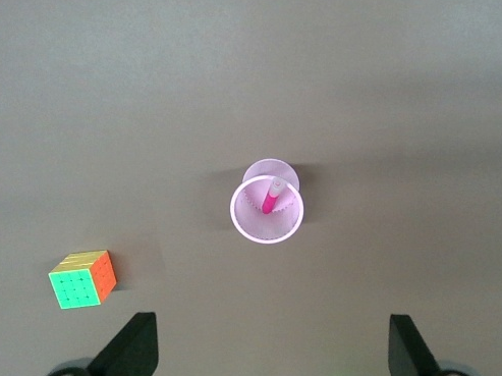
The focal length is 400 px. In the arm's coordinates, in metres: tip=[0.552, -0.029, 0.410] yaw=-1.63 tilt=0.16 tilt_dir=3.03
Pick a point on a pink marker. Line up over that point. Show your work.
Pink marker: pixel (278, 184)
Going straight down, the gripper lands at: (292, 162)
Gap right in the picture ≈ -0.015 m
Gap up in the picture ≈ -0.008 m
Picture right, in the arm's axes = (cos(yaw), sin(yaw)) = (cos(-1.63), sin(-1.63)) = (-0.059, -0.998)
Picture up, in the arm's axes = (-sin(yaw), cos(yaw)) = (0.998, -0.059)
Move = gap right × picture right + gap up × picture up = -0.015 × (-0.059, -0.998) + (-0.008) × (0.998, -0.059) = (-0.007, 0.015) m
New position = tip + move = (0.552, -0.029) + (-0.007, 0.015) = (0.545, -0.014) m
Length of the move = √((-0.007)² + 0.015²) = 0.017 m
Lined up before the move (within 0.02 m)? 0.017 < 0.02, so yes
